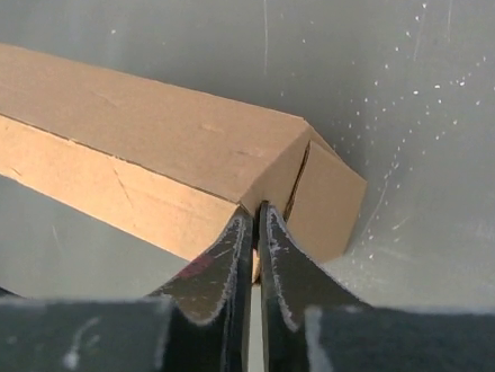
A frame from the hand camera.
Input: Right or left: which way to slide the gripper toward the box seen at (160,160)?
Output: left
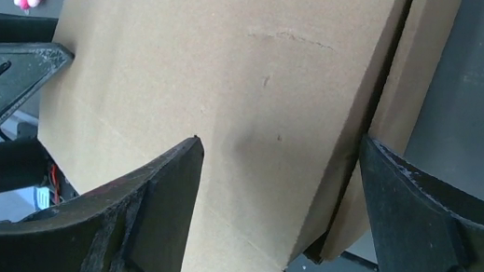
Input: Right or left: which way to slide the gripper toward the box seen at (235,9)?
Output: left
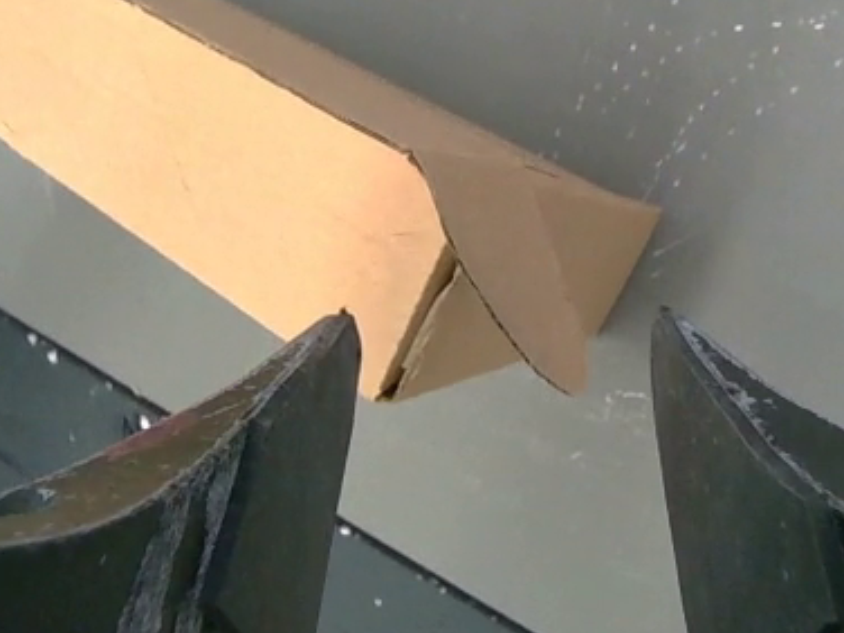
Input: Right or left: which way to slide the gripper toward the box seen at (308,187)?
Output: left
